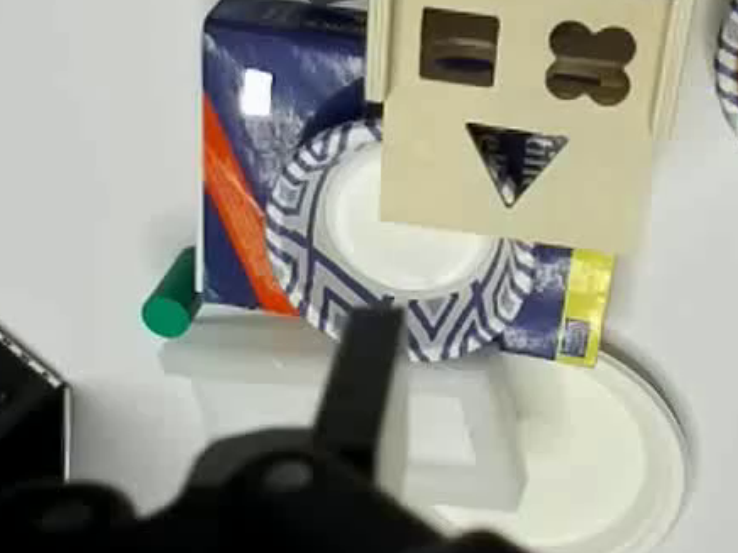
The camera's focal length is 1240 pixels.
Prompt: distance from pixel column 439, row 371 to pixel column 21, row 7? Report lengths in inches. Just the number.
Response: 13

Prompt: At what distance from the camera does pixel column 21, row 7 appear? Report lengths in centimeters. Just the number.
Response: 75

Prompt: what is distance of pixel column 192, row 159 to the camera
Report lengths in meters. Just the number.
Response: 0.78

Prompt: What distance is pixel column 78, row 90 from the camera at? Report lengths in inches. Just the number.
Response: 30

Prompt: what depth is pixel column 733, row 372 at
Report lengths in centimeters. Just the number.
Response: 78

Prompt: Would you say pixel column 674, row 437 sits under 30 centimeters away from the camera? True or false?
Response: false

